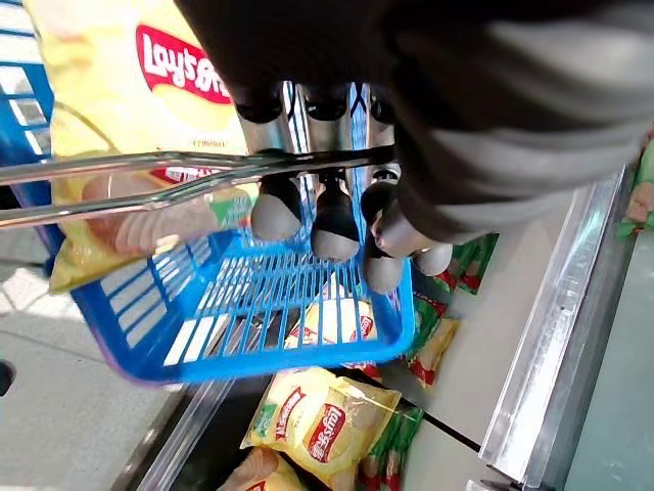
| point (180, 292) vs point (108, 387) closest | Point (180, 292) |
| camera range to point (13, 353) | 64.8 cm |
| point (267, 237) z distance from camera | 11.6 cm |
| more distant: point (119, 363) or point (458, 329) | Point (458, 329) |
| range to point (354, 405) | 59.6 cm |
| line length point (458, 329) to point (180, 292) | 50.7 cm |
